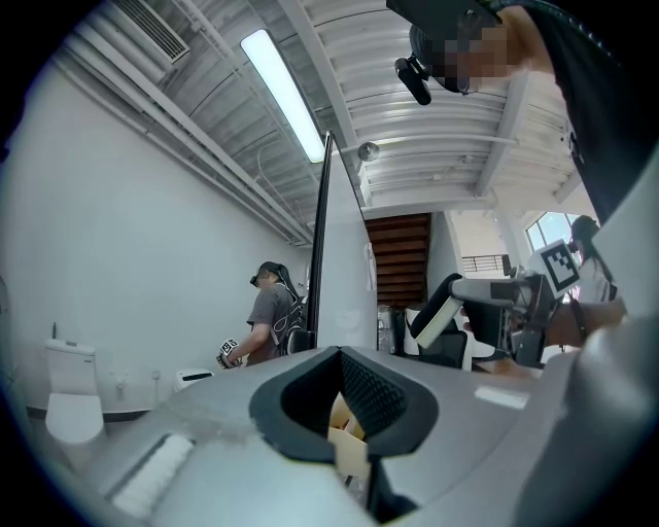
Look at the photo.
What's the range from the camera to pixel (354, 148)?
1323mm, roughly.
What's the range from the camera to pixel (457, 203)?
1703mm, roughly.
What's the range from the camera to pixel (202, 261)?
1458mm, roughly.
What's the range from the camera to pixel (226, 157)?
1287mm, roughly.
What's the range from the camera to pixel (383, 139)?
1166mm, roughly.
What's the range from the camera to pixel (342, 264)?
386mm, roughly.
